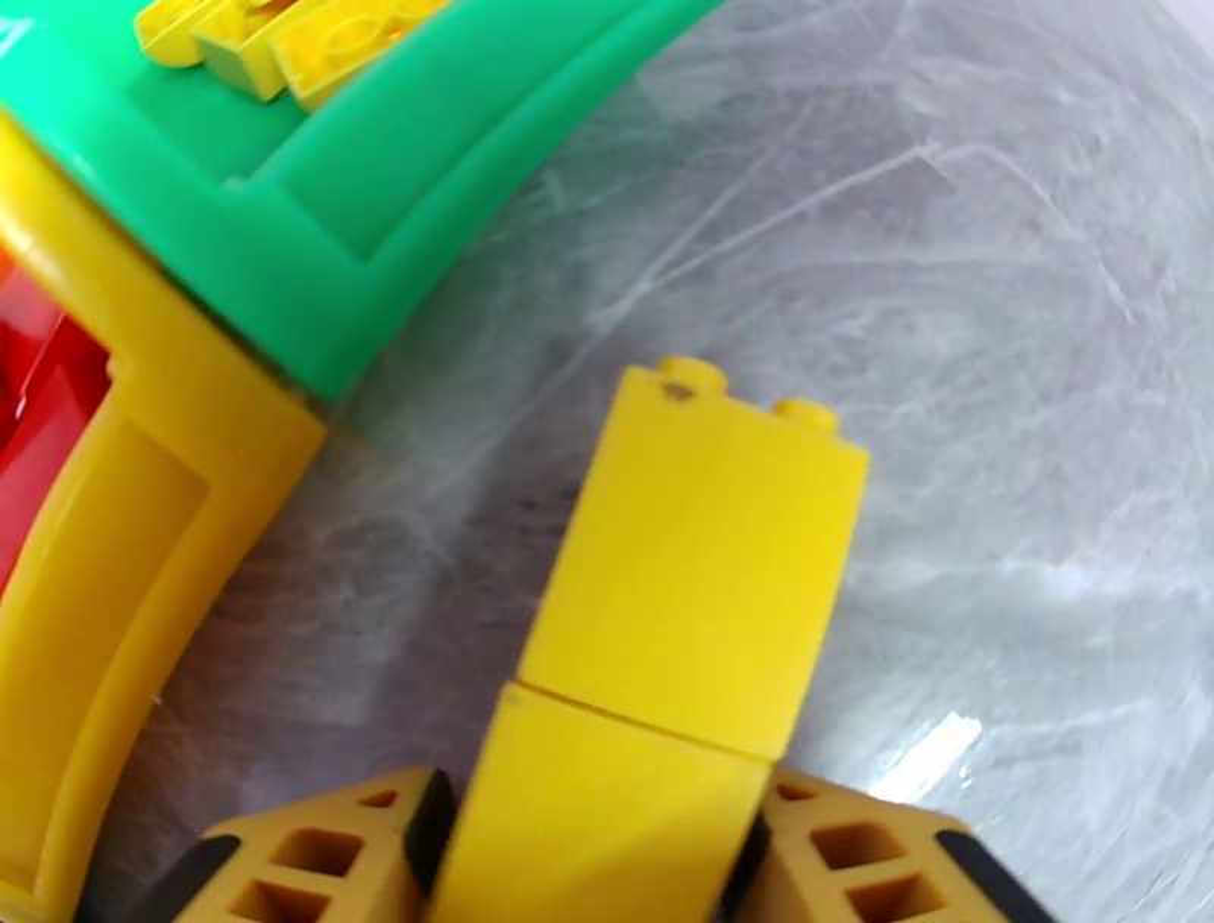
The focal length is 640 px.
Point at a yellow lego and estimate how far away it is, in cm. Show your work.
Pixel: (685, 611)
Edge pixels: (646, 724), (760, 410)
Span in the image = √((760 − 646)² + (724 − 410)²) = 334 px
True span ≈ 3.8 cm
Depth = focal length × true span ÷ span in the image = 640 × 3.8 ÷ 334 = 7.3 cm
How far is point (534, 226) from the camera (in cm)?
11.3
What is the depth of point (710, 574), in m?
0.07
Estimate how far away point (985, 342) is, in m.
0.11
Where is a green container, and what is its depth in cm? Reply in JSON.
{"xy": [310, 228], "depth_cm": 6.6}
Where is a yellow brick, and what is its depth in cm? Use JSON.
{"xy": [597, 819], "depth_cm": 6.3}
